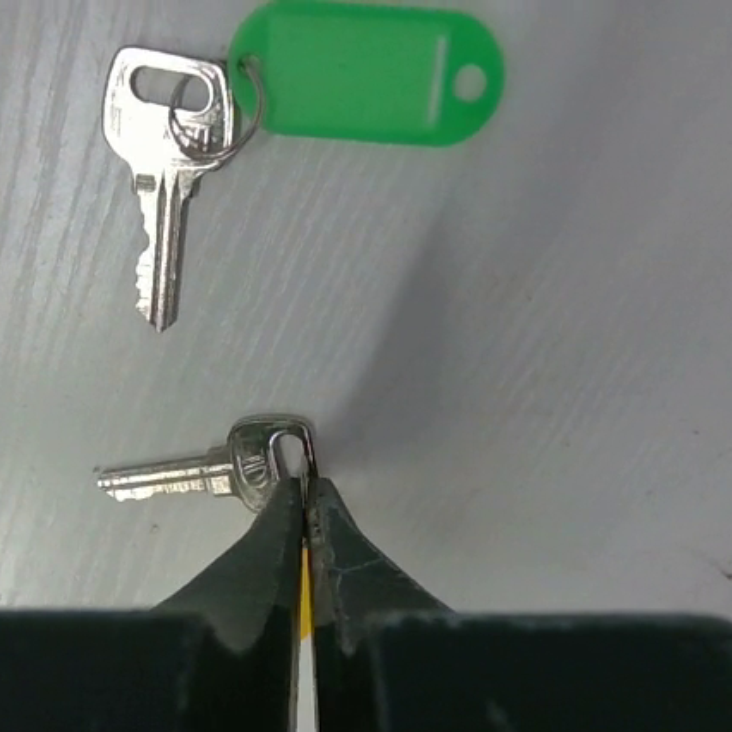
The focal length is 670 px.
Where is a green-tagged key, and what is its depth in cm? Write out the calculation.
Location: (351, 73)
Endpoints: (229, 61), (503, 84)
Span in pixels = √((503 − 229)² + (84 − 61)²) = 275 px
True span ≈ 4.9 cm
Depth = focal length × true span ÷ span in pixels = 670 × 4.9 ÷ 275 = 11.9 cm
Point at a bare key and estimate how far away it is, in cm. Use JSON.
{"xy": [167, 176], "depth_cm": 12.7}
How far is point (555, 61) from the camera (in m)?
0.118
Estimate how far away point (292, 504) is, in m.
0.124
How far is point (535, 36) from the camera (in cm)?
11.7
